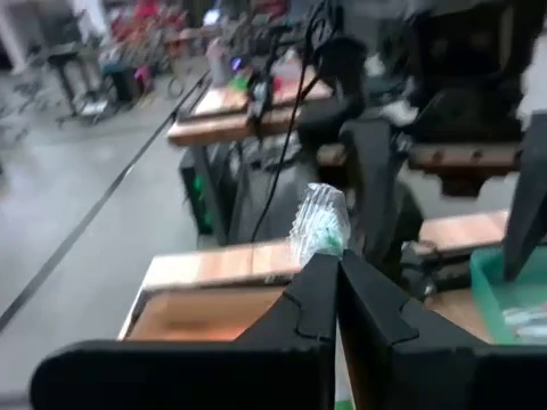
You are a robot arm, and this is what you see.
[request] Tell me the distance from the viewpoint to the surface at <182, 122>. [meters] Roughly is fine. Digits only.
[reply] 1.6
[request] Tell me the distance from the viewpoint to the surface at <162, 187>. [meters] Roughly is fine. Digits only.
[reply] 3.1
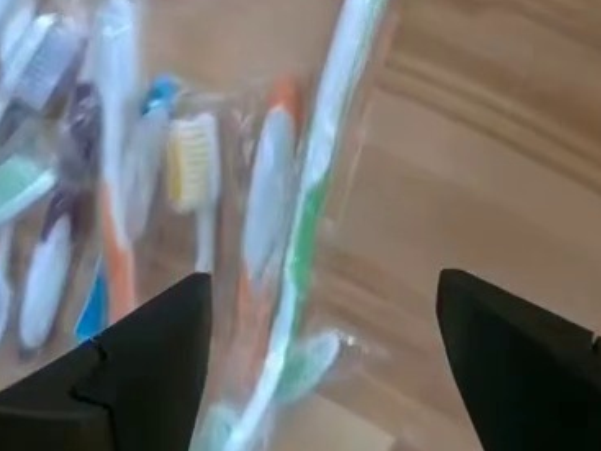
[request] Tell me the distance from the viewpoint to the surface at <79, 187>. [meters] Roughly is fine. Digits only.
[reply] 0.2
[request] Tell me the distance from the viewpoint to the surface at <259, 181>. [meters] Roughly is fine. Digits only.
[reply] 0.2
